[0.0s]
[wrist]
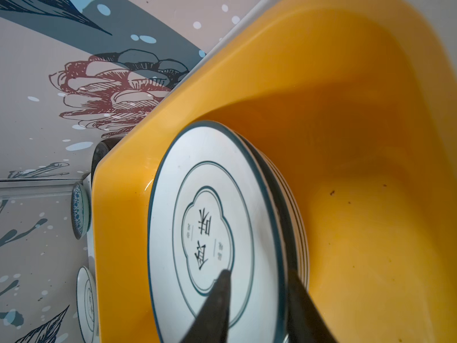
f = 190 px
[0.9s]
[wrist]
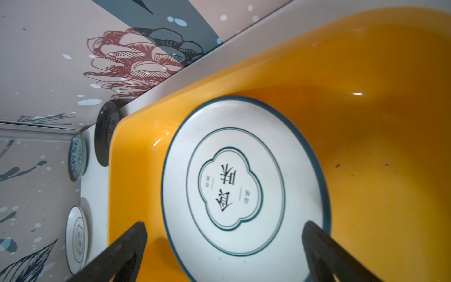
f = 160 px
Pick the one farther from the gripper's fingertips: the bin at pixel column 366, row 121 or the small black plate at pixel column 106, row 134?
The small black plate

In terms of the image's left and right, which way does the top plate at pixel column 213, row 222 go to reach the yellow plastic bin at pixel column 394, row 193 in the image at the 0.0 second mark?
Right

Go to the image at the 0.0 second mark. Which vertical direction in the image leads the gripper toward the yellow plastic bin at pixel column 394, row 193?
Up

